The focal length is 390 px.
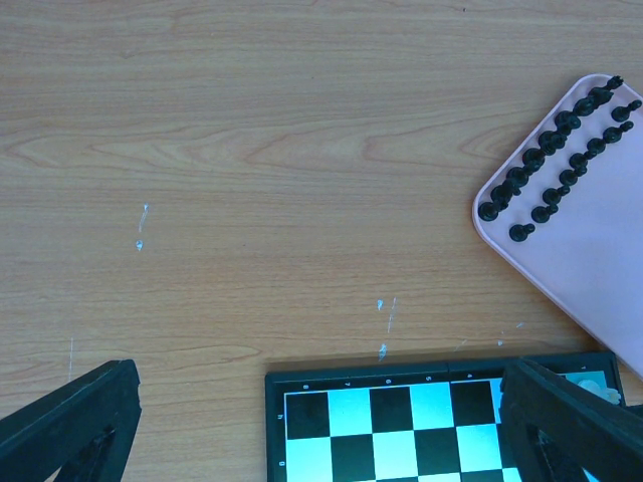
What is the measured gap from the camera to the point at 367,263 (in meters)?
0.334

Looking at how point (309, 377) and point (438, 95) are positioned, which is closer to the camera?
point (309, 377)

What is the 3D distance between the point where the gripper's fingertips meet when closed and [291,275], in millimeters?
233

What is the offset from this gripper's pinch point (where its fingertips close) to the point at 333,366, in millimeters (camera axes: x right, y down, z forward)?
(12, 64, 218)

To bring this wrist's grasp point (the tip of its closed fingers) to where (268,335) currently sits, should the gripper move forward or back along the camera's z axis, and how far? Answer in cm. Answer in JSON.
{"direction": "forward", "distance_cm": 21.9}

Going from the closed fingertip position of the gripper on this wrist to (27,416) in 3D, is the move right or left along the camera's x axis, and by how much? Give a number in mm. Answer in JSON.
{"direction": "left", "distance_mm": 49}

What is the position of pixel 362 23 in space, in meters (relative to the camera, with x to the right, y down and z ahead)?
(0.044, -0.218, 0.388)

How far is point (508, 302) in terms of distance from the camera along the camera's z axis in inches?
13.20

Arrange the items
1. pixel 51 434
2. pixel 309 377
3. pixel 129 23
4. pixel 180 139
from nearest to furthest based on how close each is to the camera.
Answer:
pixel 51 434 < pixel 309 377 < pixel 180 139 < pixel 129 23

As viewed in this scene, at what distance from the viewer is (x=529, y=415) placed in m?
0.083

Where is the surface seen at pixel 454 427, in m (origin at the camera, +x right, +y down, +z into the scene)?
(0.103, 0.139, 0.294)

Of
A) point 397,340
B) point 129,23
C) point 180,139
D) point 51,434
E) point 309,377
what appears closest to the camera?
point 51,434

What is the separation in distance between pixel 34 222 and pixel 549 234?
0.442 metres

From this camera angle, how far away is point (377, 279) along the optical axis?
331 millimetres

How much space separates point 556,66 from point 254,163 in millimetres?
319

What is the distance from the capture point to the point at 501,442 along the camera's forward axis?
294mm

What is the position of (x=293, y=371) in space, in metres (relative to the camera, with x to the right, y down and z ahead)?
(-0.019, 0.100, 0.308)

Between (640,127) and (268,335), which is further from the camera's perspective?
(640,127)

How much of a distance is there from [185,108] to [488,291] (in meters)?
0.313

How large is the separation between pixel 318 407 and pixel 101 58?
36.1cm

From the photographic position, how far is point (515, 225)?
34.5 cm

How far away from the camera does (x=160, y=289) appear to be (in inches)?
12.46

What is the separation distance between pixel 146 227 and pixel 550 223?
0.353 meters

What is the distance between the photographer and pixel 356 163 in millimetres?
354

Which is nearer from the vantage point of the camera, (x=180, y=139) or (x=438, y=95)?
(x=180, y=139)

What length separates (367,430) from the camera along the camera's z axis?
28.9cm

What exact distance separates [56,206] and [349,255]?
0.816 feet
